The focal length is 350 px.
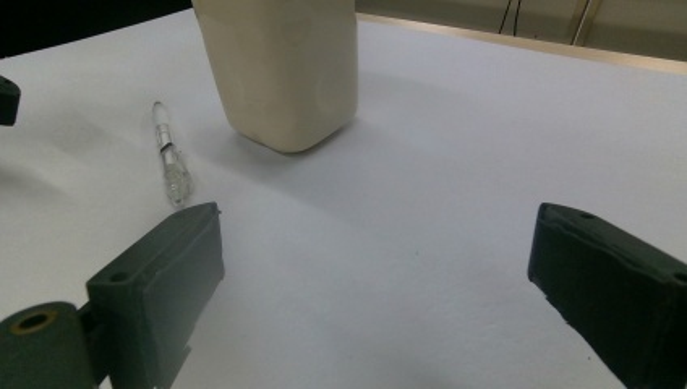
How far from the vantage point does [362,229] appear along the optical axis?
18.9cm

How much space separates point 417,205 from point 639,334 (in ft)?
0.46

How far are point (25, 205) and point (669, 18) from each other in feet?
5.18

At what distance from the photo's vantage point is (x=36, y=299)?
0.544 feet

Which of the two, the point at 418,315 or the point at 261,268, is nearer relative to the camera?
the point at 418,315

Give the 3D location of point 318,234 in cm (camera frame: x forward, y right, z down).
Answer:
(18.8, -1.3, 2.1)

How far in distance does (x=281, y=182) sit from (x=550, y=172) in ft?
0.55

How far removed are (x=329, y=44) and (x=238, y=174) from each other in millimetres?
99

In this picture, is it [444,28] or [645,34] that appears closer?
[444,28]

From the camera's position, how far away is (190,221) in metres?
0.08

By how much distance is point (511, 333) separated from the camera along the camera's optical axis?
0.14 meters

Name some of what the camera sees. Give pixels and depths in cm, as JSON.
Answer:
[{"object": "pen", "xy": [170, 162], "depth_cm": 23.0}, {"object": "holder", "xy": [279, 73], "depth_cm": 19.7}]

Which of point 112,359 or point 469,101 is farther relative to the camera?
point 469,101

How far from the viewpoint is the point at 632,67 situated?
1.059ft

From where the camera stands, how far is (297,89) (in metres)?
0.21

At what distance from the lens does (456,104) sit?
0.29 metres

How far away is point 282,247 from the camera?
182 mm

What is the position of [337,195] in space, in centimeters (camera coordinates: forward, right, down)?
(21.0, -0.3, 0.1)
